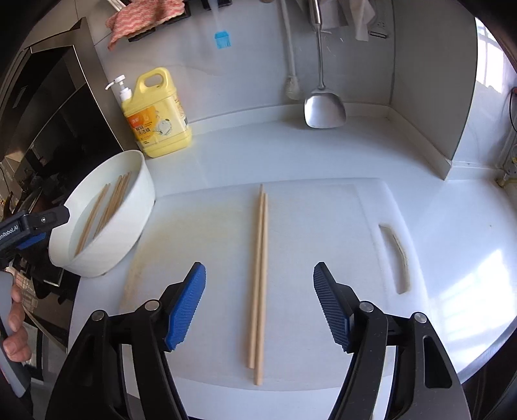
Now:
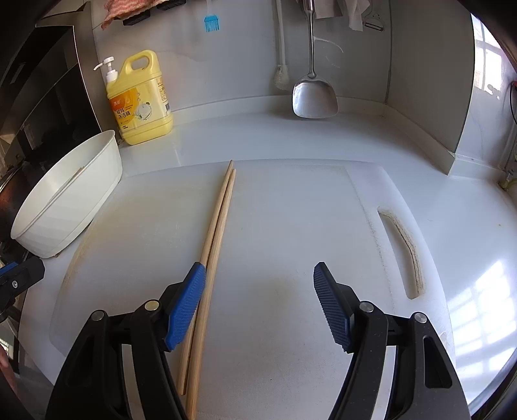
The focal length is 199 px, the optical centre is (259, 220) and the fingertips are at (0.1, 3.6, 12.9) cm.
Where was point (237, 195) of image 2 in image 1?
[271, 218]
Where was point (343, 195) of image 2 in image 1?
[352, 213]
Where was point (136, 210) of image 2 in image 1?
[183, 231]
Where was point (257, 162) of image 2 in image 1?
[282, 184]
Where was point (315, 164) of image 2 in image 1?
[329, 184]
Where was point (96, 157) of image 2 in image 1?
[134, 184]
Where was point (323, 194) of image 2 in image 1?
[336, 213]
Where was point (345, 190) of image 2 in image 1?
[352, 206]
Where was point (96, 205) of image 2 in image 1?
[139, 227]
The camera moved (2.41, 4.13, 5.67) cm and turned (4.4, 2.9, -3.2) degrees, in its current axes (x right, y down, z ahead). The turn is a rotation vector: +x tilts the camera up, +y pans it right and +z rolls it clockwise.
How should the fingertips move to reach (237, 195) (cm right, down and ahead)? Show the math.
Match in image 1: (271, 218)
Lens distortion: small
Corrected for the turn = (271, 218) rotated by (-4.4, -2.9, 3.2) degrees = (261, 234)
Shift in y = 234 - 195 = 39 px
Pixels from centre = 234 - 220 = 14 px
Depth = (focal length × move down - pixels from centre × move ahead) / shift = (199 × 4.13 - 14 × 5.67) / 39 = (821.87 - 79.38) / 39 = 742.49 / 39 = 19.0 cm
Right of the camera = (x - centre x) × depth / focal length = (237 - 259) × 19.0 / 199 = -2.1 cm
Down from the camera = (y - centre y) × depth / focal length = (195 - 220) × 19.0 / 199 = -2.4 cm
Offset = (right, down, depth) - fingertips = (-2.1, -2.4, 19.0) - (0.1, 3.6, 12.9) = (-2.2, -6.0, 6.1) cm
Between the fingers? no
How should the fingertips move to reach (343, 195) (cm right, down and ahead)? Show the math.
Match in image 1: (352, 213)
Lens distortion: small
Corrected for the turn = (352, 213) rotated by (-4.4, -2.9, 3.2) degrees = (340, 233)
Shift in y = 233 - 195 = 38 px
Pixels from centre = 233 - 220 = 13 px
Depth = (focal length × move down - pixels from centre × move ahead) / shift = (199 × 4.13 - 13 × 5.67) / 38 = (821.87 - 73.71) / 38 = 748.16 / 38 = 19.7 cm
Right of the camera ≈ 8.9 cm
Down from the camera ≈ -2.7 cm
Offset = (right, down, depth) - fingertips = (8.9, -2.7, 19.7) - (0.1, 3.6, 12.9) = (8.8, -6.3, 6.8) cm
Between the fingers? no
